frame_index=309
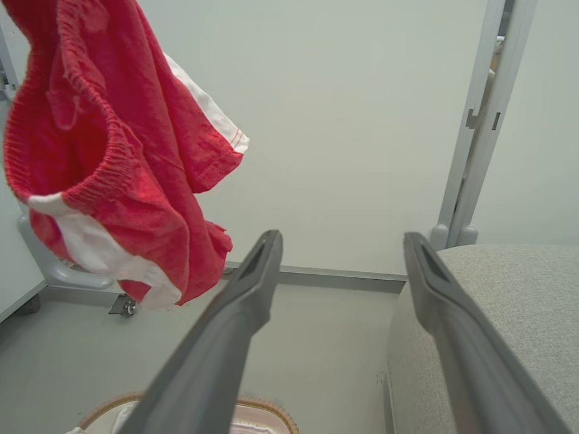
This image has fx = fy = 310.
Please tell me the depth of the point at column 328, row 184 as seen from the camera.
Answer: 71.3 centimeters
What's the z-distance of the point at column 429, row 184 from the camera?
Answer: 66.1 centimeters
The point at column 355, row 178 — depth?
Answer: 69.2 centimeters
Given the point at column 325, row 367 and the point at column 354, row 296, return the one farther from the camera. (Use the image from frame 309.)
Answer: the point at column 354, row 296
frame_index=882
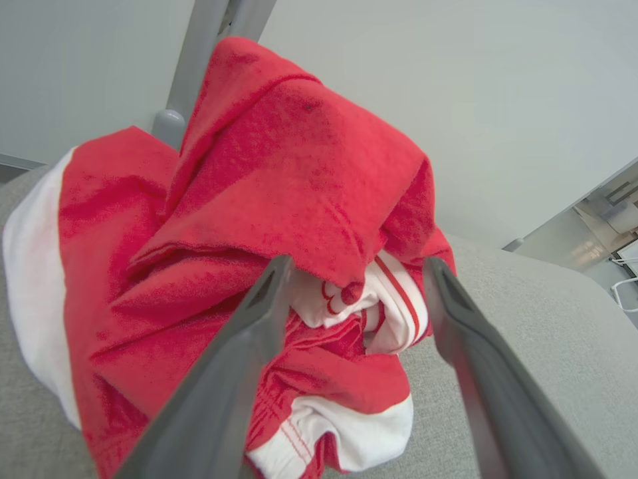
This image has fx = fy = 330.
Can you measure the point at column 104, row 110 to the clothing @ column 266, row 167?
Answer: 45.6 centimeters
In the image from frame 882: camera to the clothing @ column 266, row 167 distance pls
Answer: 13.6 centimeters
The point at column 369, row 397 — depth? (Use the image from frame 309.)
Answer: 56.9 centimeters
